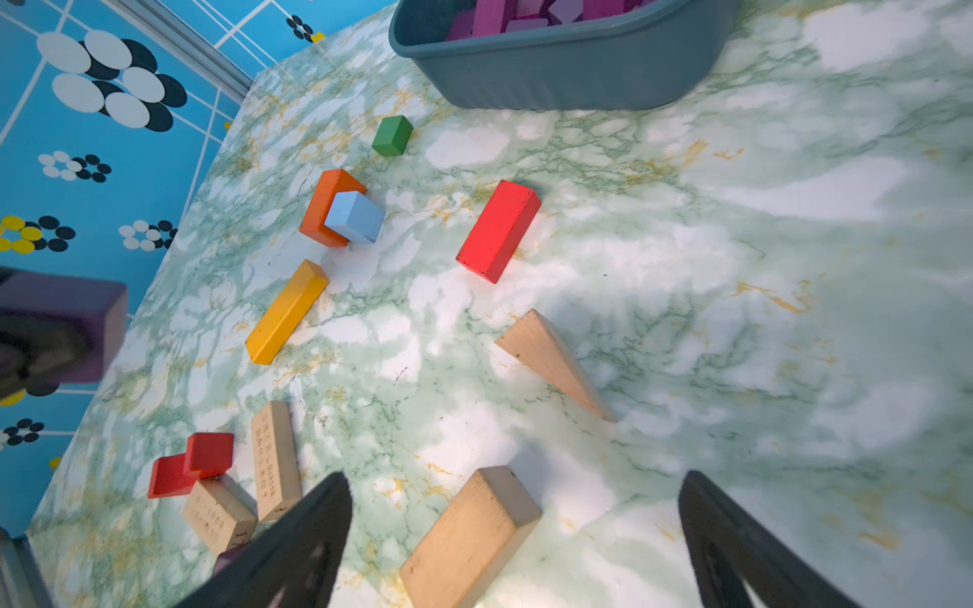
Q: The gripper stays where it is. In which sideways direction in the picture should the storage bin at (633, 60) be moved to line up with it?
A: left
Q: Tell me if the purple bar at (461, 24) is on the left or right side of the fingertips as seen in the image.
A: left
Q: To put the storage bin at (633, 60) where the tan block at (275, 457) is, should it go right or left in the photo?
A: left
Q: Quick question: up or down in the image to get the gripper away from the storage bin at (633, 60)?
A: down
